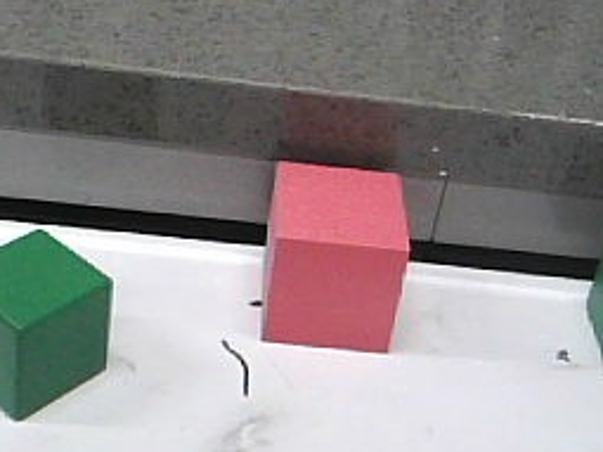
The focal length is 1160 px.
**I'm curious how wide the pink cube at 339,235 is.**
5.9cm

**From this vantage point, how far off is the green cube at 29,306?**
45.8cm

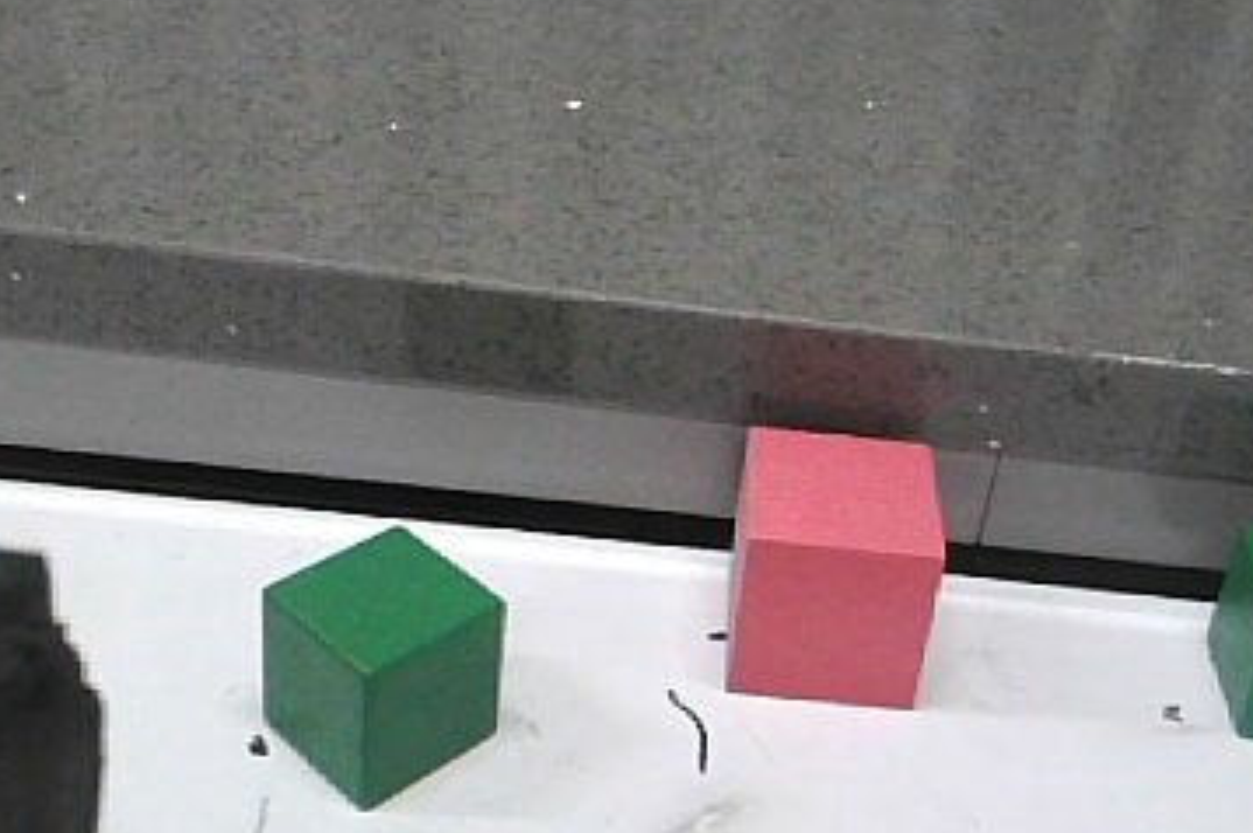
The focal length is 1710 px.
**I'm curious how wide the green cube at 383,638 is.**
7.4cm

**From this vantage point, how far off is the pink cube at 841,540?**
50.2cm

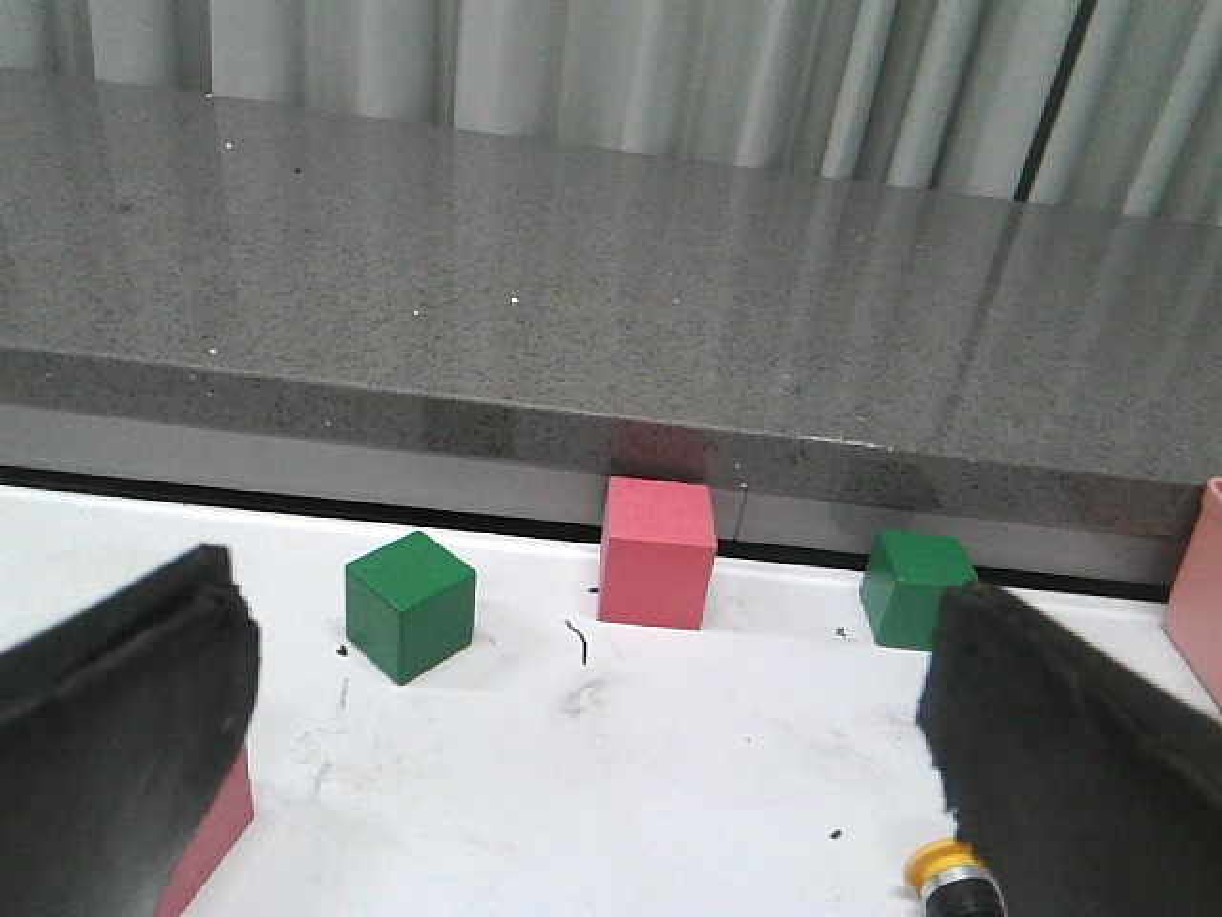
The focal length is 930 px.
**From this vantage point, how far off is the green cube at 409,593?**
45.9cm

